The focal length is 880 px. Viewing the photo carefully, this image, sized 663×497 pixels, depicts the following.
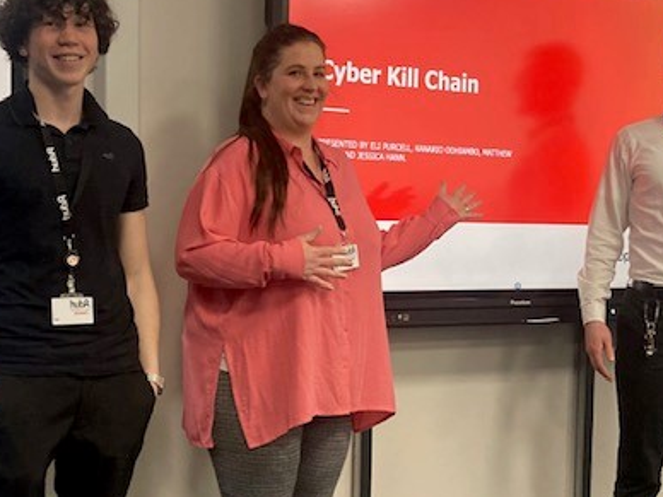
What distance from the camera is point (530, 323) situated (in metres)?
3.00

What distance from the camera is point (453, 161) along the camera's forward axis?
2.80 meters

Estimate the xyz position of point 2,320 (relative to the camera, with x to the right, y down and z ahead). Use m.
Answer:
(-0.65, 0.14, 1.69)

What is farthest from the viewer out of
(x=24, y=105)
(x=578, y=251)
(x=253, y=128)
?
(x=578, y=251)

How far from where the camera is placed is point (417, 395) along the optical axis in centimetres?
285

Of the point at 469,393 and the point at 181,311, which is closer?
the point at 181,311

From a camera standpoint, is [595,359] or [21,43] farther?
[595,359]

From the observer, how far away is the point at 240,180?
6.53 ft

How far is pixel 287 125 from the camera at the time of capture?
82.2 inches

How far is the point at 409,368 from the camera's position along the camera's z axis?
283cm

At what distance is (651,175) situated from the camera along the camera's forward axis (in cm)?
265

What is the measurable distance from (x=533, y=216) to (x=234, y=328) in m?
1.35

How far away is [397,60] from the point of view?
266 centimetres

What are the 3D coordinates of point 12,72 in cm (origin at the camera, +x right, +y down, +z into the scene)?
(-84, -46, 224)

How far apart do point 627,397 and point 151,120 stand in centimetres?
157

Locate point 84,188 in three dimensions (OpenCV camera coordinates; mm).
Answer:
(-501, -121, 1747)

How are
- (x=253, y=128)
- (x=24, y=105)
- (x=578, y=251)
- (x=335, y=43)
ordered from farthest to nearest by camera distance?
(x=578, y=251) → (x=335, y=43) → (x=253, y=128) → (x=24, y=105)

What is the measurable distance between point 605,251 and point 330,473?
118 centimetres

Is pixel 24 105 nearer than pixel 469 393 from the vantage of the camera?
Yes

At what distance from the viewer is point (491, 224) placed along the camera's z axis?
2.88m

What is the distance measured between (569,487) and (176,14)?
6.91 ft

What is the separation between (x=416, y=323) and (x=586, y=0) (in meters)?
1.25

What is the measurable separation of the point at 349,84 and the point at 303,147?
0.52 m
